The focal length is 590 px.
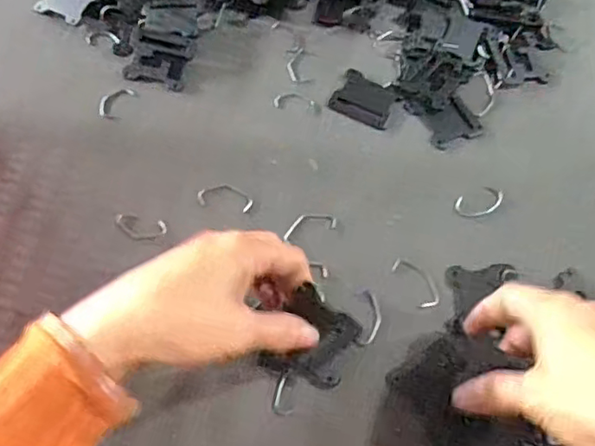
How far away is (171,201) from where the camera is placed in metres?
0.412

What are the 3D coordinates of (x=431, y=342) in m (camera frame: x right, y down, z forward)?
(0.083, 0.074, 0.367)

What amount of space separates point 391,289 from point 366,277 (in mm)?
18

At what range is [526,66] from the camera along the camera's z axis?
49.1cm

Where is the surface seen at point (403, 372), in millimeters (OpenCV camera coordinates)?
(64, 90, 356)

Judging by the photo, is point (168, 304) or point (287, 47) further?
point (287, 47)

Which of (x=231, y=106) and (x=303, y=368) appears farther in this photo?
(x=231, y=106)

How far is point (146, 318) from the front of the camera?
0.258 metres

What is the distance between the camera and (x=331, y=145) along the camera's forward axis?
44.1 centimetres

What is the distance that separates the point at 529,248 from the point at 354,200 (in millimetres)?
124

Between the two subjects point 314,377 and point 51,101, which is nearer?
point 314,377

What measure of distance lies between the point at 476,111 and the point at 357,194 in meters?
0.127

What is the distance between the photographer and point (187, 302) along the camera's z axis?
26.9 centimetres

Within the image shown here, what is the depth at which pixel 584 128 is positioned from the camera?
466 mm

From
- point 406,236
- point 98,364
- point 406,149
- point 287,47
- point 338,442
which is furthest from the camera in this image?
point 287,47

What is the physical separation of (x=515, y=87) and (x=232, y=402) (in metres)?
0.334

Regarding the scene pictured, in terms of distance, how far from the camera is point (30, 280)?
14.91 inches

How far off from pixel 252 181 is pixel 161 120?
89 millimetres

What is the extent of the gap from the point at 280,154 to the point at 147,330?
20.6 cm

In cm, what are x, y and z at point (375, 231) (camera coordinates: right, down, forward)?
(5.4, 0.6, 40.6)

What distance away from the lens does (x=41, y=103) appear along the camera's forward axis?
44.4cm

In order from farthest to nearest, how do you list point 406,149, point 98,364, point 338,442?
point 406,149
point 338,442
point 98,364

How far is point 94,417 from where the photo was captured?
0.251m
